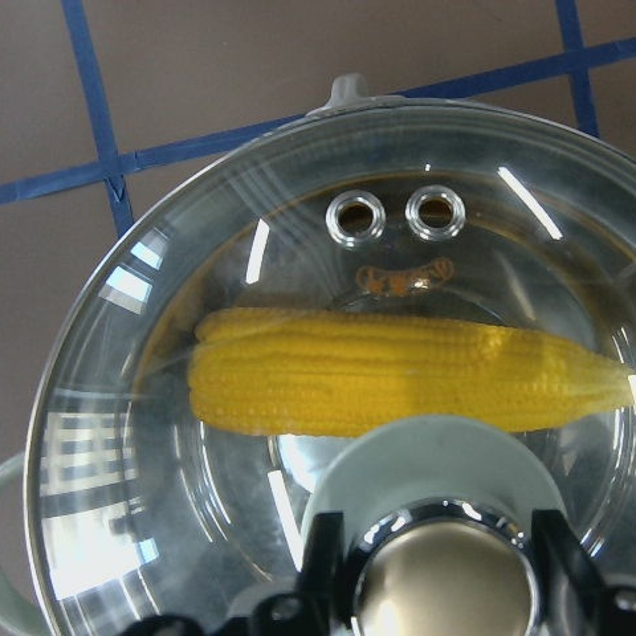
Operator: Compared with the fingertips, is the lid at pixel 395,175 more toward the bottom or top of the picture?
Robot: The lid at pixel 395,175 is nearer the top of the picture than the fingertips.
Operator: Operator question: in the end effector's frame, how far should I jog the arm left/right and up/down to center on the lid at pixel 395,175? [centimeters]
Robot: Move the gripper 1.1 cm left and 10.1 cm up.
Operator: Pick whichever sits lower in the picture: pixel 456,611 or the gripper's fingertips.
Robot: Pixel 456,611 is lower in the picture.
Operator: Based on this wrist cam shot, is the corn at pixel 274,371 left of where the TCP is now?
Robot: Yes
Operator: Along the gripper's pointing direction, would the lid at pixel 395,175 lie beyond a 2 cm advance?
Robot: Yes
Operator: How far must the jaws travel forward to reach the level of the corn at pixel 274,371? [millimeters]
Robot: The corn at pixel 274,371: 71 mm.
